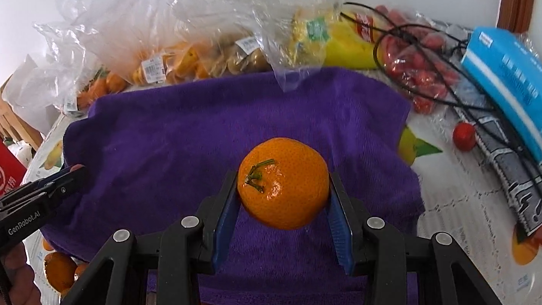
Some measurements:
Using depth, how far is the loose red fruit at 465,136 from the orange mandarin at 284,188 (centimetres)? 18.2 cm.
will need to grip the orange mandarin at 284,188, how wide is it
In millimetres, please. 41 mm.
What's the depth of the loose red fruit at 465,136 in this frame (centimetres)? 16.7 cm.
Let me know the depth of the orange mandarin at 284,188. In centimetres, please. 9.0 cm.
